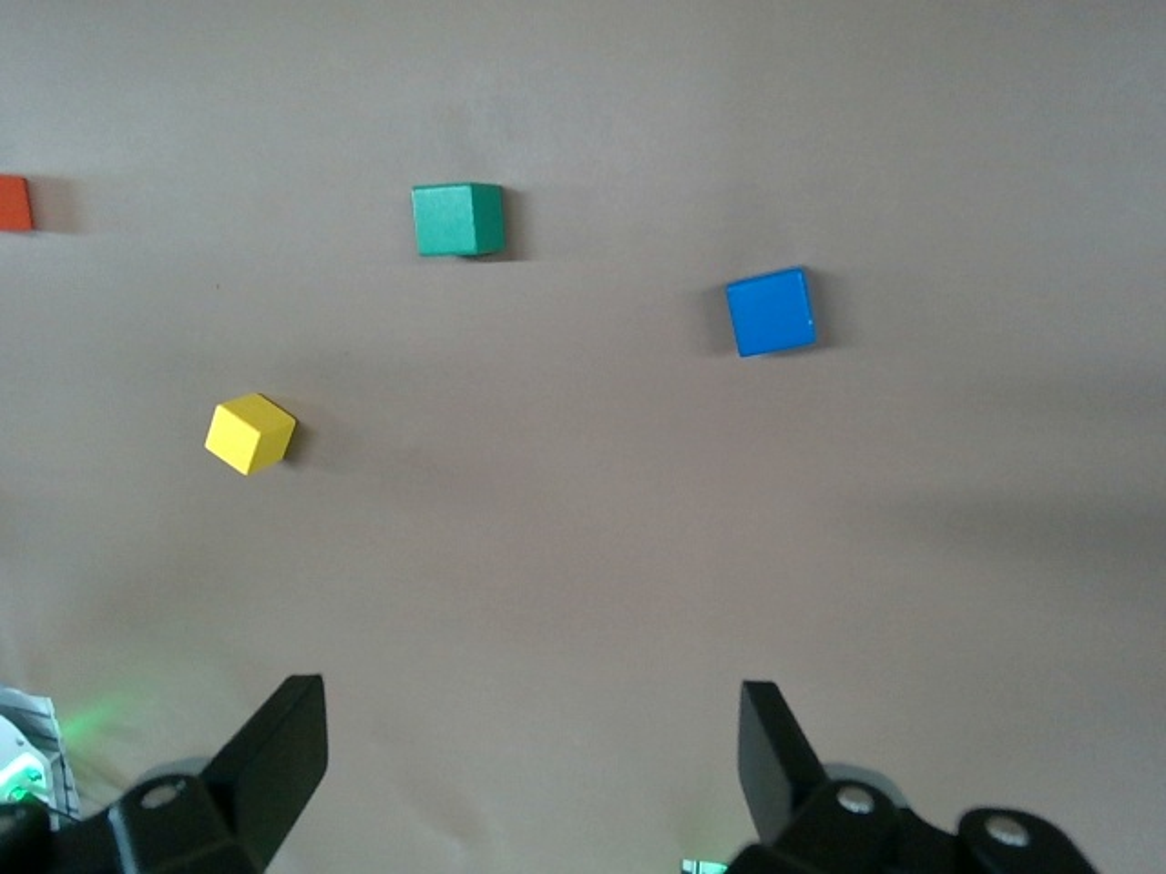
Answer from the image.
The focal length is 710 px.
> Is it accurate to tell a viewer of this photo that the blue block at 771,310 sits on the right side of the cube at 460,213?
yes
> Which way would a fan aimed from the blue block at 771,310 at the cube at 460,213 push the air, right or left as seen by the camera?
left
